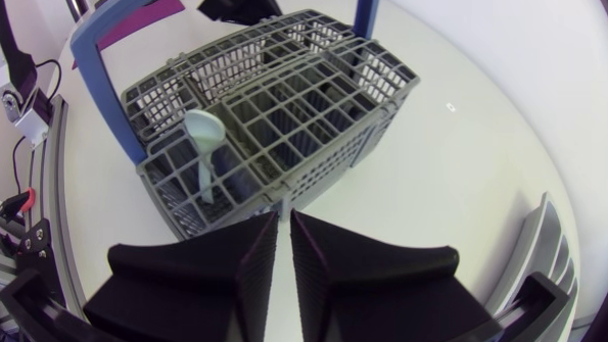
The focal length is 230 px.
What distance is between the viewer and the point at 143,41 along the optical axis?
0.360 meters

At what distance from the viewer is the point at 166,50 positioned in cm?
34.2

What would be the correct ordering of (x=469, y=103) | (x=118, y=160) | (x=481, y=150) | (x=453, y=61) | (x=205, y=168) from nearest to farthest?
(x=205, y=168) → (x=118, y=160) → (x=481, y=150) → (x=469, y=103) → (x=453, y=61)

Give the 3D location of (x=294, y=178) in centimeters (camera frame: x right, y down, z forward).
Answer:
(-0.5, 0.4, 13.6)

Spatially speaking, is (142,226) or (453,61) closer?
(142,226)

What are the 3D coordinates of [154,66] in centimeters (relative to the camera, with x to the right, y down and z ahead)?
(-26.4, -18.3, 32.0)

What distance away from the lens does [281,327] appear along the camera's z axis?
185 mm

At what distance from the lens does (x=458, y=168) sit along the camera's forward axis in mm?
282

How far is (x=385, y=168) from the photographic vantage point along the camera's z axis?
27.1 centimetres

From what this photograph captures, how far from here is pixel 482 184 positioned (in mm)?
276

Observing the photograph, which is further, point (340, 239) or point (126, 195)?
point (126, 195)

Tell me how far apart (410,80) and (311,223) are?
159 millimetres

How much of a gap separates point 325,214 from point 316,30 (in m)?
0.187

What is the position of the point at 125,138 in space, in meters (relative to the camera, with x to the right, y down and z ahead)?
(-0.118, -0.020, 0.120)

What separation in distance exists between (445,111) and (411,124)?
0.295ft

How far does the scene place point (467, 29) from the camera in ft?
1.332

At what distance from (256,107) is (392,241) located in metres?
0.193

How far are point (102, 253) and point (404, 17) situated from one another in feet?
2.565

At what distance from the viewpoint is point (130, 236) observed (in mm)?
202

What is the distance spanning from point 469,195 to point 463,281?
0.119 meters

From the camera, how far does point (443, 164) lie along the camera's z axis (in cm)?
28.3

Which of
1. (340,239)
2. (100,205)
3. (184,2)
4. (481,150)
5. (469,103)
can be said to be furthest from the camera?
(184,2)

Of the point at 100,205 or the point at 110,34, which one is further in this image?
the point at 110,34
